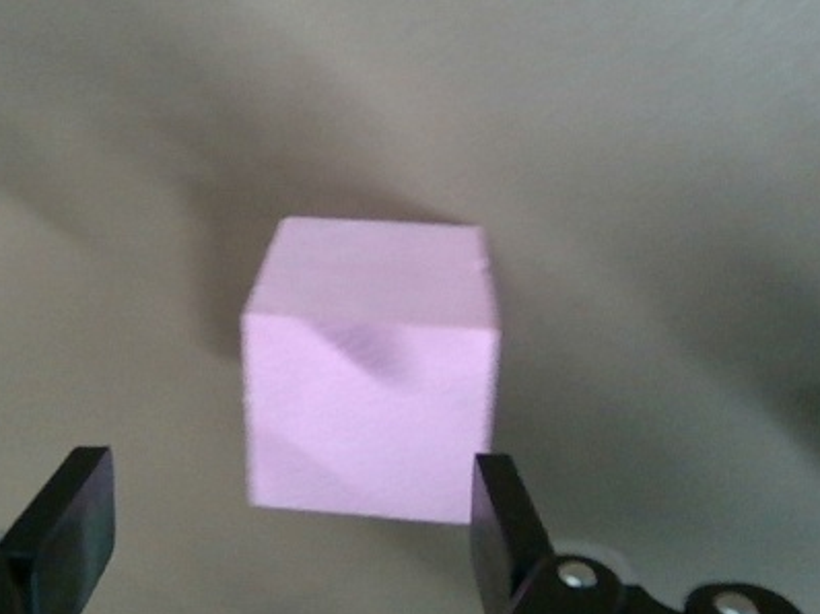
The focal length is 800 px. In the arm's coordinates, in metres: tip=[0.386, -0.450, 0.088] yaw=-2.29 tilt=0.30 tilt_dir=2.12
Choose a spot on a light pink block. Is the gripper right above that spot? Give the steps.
Light pink block: at (369, 318)
Going straight down, the gripper lands at: (312, 404)
Offset right in the image ≈ 0.014 m
Offset up in the image ≈ 0.023 m
Image right, in the arm's axes = (cos(yaw), sin(yaw)) = (cos(-2.29), sin(-2.29)) = (-0.659, -0.752)
Image up, in the arm's axes = (-sin(yaw), cos(yaw)) = (0.752, -0.659)
Move = offset right × image right + offset up × image up = 0.014 × (-0.659, -0.752) + 0.023 × (0.752, -0.659) = (0.008, -0.026) m
Goal = tip + move = (0.386, -0.450) + (0.008, -0.026) = (0.394, -0.476) m
Length of the move = √(0.008² + (-0.026)²) = 0.027 m
Lined up (within 0.02 m)? 0.027 ≥ 0.02, so no
